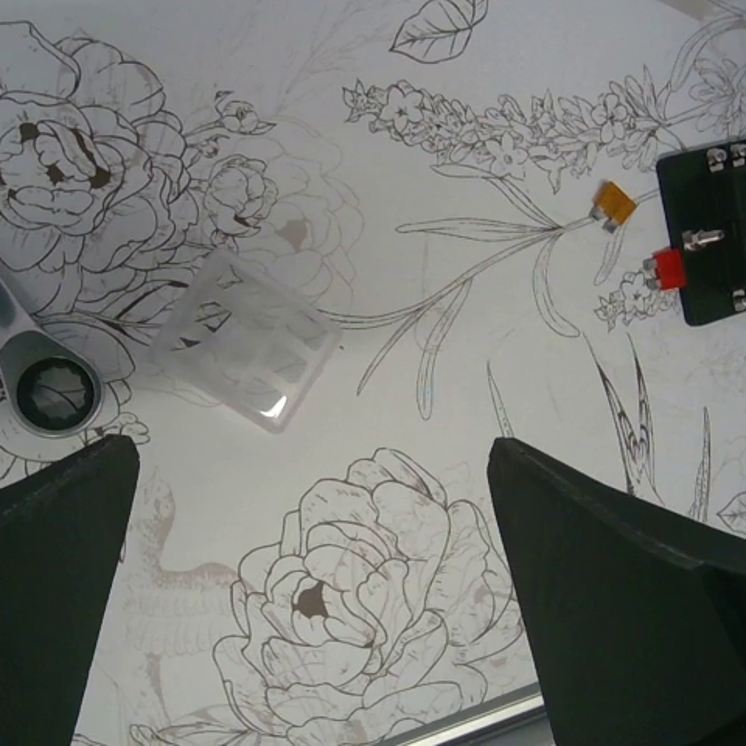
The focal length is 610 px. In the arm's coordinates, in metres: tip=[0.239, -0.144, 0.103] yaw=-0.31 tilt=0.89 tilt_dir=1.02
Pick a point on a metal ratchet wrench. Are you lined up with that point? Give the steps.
Metal ratchet wrench: pixel (53, 384)
Where the gripper would land if lowered vertically: (234, 415)
Error right in the picture ≈ -0.067 m
Error up in the picture ≈ 0.013 m
Picture right, in the arm's axes = (cos(yaw), sin(yaw)) = (cos(-0.31), sin(-0.31)) = (0.952, -0.305)
Picture up, in the arm's axes = (-sin(yaw), cos(yaw)) = (0.305, 0.952)
Move = error right × picture right + error up × picture up = -0.067 × (0.952, -0.305) + 0.013 × (0.305, 0.952) = (-0.060, 0.033) m
New position = tip + move = (0.239, -0.144) + (-0.060, 0.033) = (0.179, -0.111) m
Distance to move = √((-0.060)² + 0.033²) = 0.068 m
Lined up (within 0.02 m)? 0.068 ≥ 0.02, so no
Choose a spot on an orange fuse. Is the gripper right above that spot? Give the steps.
Orange fuse: pixel (613, 205)
Where the gripper would land if lowered vertically: (234, 415)
Error right in the picture ≈ 0.182 m
Error up in the picture ≈ 0.095 m
Picture right, in the arm's axes = (cos(yaw), sin(yaw)) = (cos(-0.31), sin(-0.31)) = (0.952, -0.305)
Picture up, in the arm's axes = (-sin(yaw), cos(yaw)) = (0.305, 0.952)
Move = error right × picture right + error up × picture up = 0.182 × (0.952, -0.305) + 0.095 × (0.305, 0.952) = (0.202, 0.035) m
New position = tip + move = (0.239, -0.144) + (0.202, 0.035) = (0.441, -0.109) m
Distance to move = √(0.202² + 0.035²) = 0.205 m
Lined up (within 0.02 m)? 0.205 ≥ 0.02, so no
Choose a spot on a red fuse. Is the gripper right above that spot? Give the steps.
Red fuse: pixel (667, 275)
Where the gripper would land if lowered vertically: (234, 415)
Error right in the picture ≈ 0.215 m
Error up in the picture ≈ 0.063 m
Picture right, in the arm's axes = (cos(yaw), sin(yaw)) = (cos(-0.31), sin(-0.31)) = (0.952, -0.305)
Picture up, in the arm's axes = (-sin(yaw), cos(yaw)) = (0.305, 0.952)
Move = error right × picture right + error up × picture up = 0.215 × (0.952, -0.305) + 0.063 × (0.305, 0.952) = (0.224, -0.006) m
New position = tip + move = (0.239, -0.144) + (0.224, -0.006) = (0.463, -0.150) m
Distance to move = √(0.224² + (-0.006)²) = 0.224 m
Lined up (within 0.02 m)? 0.224 ≥ 0.02, so no
